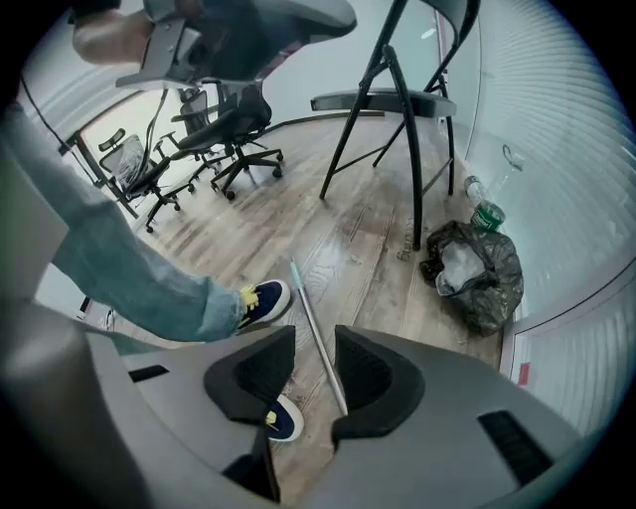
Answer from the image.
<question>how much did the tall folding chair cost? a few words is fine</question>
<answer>can't tell from the photo</answer>
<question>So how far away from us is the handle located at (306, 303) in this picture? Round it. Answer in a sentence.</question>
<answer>It's about 0.40 m away.</answer>
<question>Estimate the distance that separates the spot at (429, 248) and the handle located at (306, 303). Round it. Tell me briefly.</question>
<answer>Around 0.40 m.</answer>
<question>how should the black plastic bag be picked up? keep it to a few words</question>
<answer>gently, by gathering its top</answer>
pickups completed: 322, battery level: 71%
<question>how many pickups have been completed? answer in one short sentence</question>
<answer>322 pickups have been completed.</answer>
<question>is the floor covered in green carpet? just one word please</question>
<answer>no</answer>
